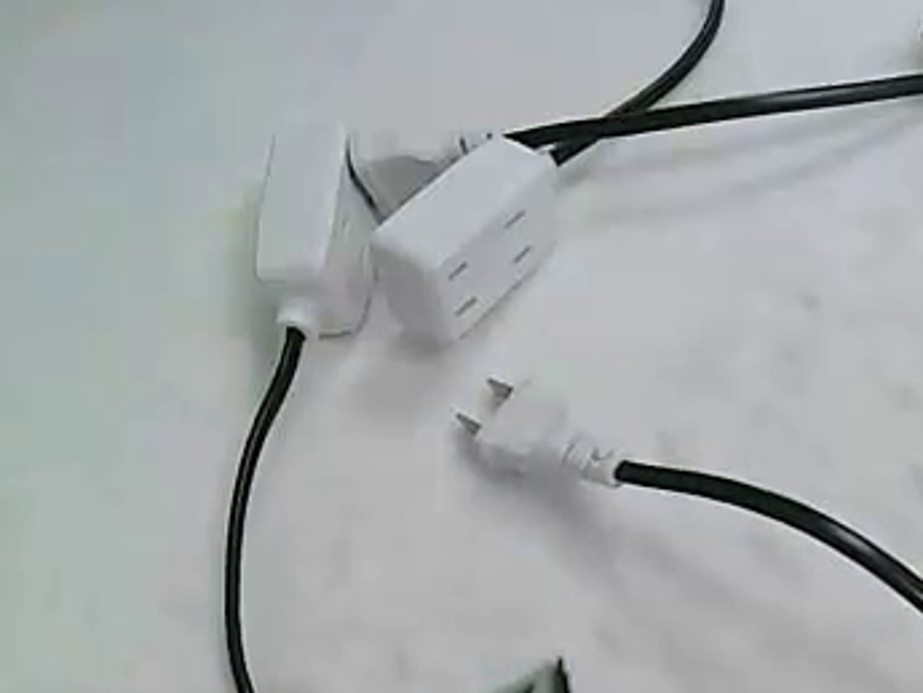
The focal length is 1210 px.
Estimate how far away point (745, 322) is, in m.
0.290
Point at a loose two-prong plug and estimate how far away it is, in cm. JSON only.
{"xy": [520, 418], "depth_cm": 28.5}
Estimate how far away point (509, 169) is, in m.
0.301
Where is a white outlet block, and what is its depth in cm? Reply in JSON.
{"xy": [466, 234], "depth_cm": 29.3}
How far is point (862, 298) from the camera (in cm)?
28.6
